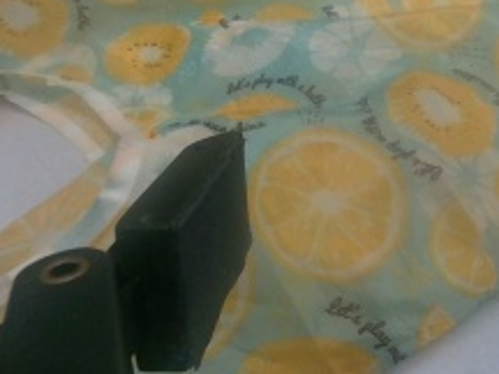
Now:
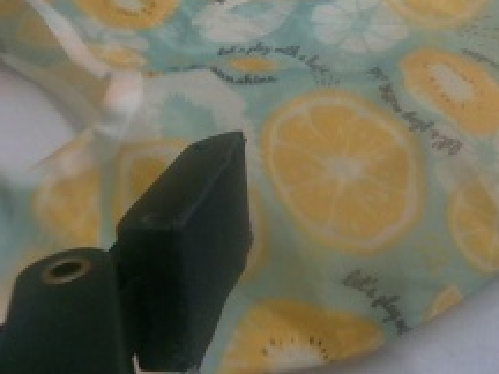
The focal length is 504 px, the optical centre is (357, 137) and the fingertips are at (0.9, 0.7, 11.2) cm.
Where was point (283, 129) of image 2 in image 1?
[272, 170]
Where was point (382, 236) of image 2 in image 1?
[364, 263]
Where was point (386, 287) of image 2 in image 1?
[372, 313]
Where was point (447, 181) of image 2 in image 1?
[428, 205]
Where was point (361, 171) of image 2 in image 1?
[345, 202]
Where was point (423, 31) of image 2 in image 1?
[416, 53]
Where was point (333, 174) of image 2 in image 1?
[318, 207]
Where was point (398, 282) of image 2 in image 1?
[383, 308]
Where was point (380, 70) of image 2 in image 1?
[366, 101]
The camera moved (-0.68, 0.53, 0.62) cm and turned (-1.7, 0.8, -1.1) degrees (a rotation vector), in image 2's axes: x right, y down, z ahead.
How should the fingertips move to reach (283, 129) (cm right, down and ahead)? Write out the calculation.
Match in image 1: (272, 170)
Lens distortion: too large to triangulate
Estimated depth ≈ 17.6 cm
Right of the camera = (x − centre x) × depth ÷ focal length = (283 − 357) × 17.6 ÷ 504 = -2.6 cm
Down from the camera = (y − centre y) × depth ÷ focal length = (129 − 137) × 17.6 ÷ 504 = -0.3 cm
Offset = (right, down, depth) − fingertips = (-2.6, -0.3, 17.6) − (0.9, 0.7, 11.2) = (-3.5, -1.0, 6.4) cm
Between the fingers? no
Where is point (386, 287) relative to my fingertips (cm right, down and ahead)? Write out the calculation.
Match in image 1: (372, 313)
Lens distortion: small, but the shift is too small to rely on once the turn is undone
Estimated depth ≈ 16.0 cm
Right of the camera = (x − centre x) × depth ÷ focal length = (386 − 357) × 16.0 ÷ 504 = 0.9 cm
Down from the camera = (y − centre y) × depth ÷ focal length = (287 − 137) × 16.0 ÷ 504 = 4.8 cm
Offset = (right, down, depth) − fingertips = (0.9, 4.8, 16.0) − (0.9, 0.7, 11.2) = (0.0, 4.1, 4.8) cm
Between the fingers? no
